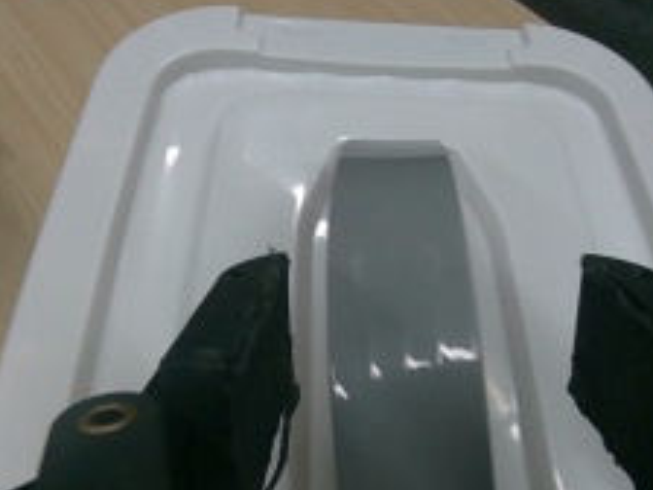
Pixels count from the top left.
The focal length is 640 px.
the spot at pixel (185, 430) distance from viewpoint: 2.8in.
the spot at pixel (21, 147) camera depth: 13.5in.
proximity winner the spot at pixel (59, 77) vs the spot at pixel (217, 441): The spot at pixel (217, 441).
closest to lens, the spot at pixel (65, 121) or the spot at pixel (141, 13): The spot at pixel (65, 121).
depth to the spot at pixel (18, 68): 14.8in.
Distance (the spot at pixel (59, 77), the spot at pixel (18, 68)): 1.0in.
the spot at pixel (65, 121) distance from the spot at pixel (141, 13): 3.9in.
line length the spot at pixel (185, 430) to the spot at pixel (21, 147): 12.4in.
